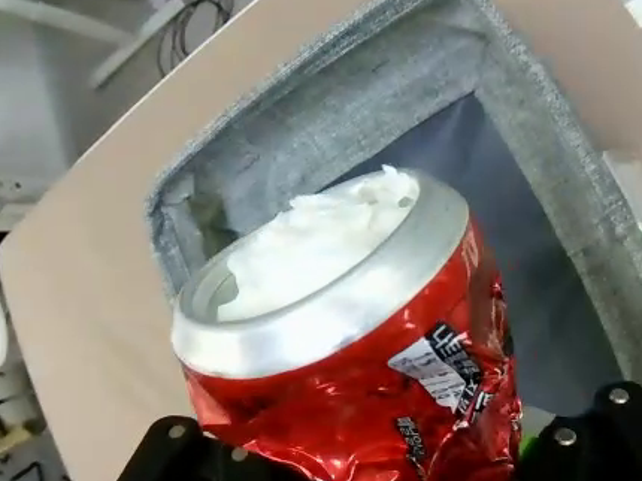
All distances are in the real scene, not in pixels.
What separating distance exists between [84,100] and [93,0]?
0.384 meters

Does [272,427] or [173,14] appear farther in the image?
[173,14]

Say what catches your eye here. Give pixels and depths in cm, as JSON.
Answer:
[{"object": "Can basket", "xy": [412, 30], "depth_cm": 26.4}, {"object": "dented red can", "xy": [368, 374], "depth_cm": 8.5}]

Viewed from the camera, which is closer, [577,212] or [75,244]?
[577,212]

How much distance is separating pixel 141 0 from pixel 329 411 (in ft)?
5.909

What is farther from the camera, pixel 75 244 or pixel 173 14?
pixel 173 14

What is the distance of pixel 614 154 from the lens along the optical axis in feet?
0.838

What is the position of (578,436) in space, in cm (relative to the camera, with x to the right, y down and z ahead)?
(5.4, 4.1, 10.0)

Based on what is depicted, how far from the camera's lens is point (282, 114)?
0.963ft

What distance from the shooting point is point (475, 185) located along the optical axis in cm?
28.4

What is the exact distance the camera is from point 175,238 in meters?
0.304

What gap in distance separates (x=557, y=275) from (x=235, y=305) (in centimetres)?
21.8

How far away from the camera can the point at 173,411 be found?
39.9 centimetres

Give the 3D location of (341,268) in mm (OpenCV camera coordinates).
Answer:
(3, 5, 91)

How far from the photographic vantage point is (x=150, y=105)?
0.404 m

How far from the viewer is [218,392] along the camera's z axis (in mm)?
94

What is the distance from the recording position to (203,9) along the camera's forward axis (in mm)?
1472

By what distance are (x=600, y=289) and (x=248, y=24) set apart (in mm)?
283
